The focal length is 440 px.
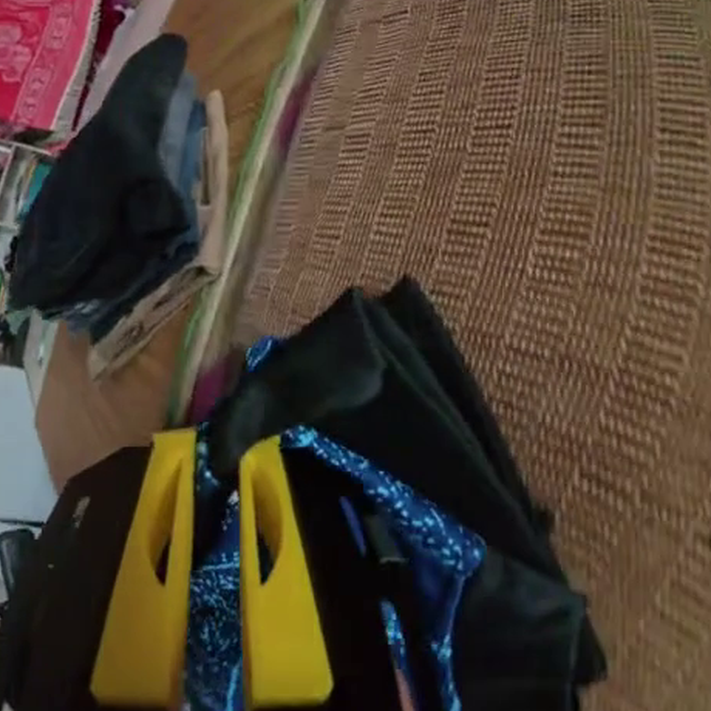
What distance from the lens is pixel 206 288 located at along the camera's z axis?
0.540 meters

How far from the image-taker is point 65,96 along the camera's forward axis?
195.7 centimetres

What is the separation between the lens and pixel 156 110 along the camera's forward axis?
425mm

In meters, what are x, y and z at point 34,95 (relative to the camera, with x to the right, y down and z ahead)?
(-1.633, -1.586, 1.825)

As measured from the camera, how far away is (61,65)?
1855mm

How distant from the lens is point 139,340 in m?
0.637

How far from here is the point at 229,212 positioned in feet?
1.780

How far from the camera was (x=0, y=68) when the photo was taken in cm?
165.1

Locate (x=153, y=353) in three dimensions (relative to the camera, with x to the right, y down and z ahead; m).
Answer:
(-0.296, -0.010, 0.605)

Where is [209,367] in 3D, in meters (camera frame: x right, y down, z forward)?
(-0.176, 0.011, 0.515)

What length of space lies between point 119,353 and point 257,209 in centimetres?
36.0

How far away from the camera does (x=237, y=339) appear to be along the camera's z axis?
19.19 inches

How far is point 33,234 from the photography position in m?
0.519
